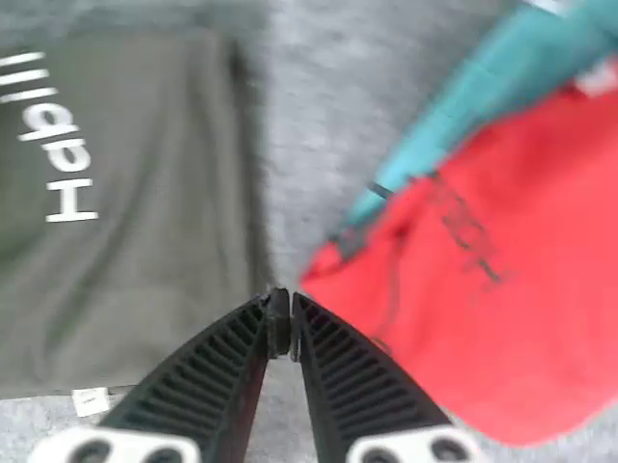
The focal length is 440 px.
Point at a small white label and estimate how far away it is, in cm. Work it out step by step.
Location: (91, 400)
Edge pixels: (75, 403), (108, 400)
Size in pixels = sqrt((108 - 75)^2 + (403 - 400)^2) = 33 px
Actual size: about 2.0 cm
Depth = focal length * actual size / size in pixels = 440 * 2.0 / 33 = 26.7 cm
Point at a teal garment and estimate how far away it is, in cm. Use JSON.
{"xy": [537, 48], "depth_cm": 15.8}
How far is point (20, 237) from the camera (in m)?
0.21
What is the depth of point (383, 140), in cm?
18.8
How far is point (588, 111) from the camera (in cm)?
15.3
